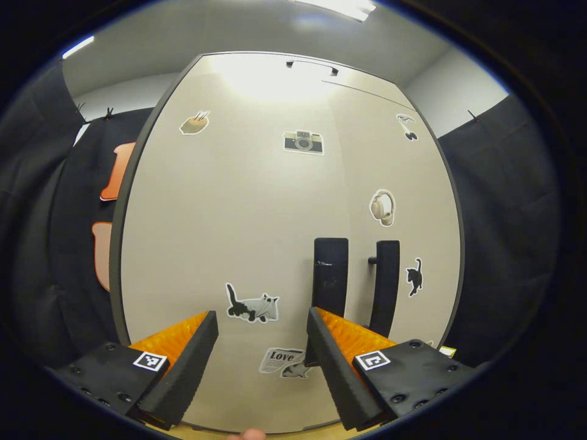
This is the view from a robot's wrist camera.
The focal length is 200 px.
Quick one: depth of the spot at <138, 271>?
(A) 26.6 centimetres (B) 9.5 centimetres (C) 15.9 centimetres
C
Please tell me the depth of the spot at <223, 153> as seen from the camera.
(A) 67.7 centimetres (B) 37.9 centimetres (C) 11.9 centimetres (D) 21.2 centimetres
D
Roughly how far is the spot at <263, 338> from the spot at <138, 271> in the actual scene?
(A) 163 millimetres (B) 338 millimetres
A
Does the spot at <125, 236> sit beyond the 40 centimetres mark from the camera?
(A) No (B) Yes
A
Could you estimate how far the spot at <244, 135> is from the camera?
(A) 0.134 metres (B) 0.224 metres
B
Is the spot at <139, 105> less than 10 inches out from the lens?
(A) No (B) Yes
A
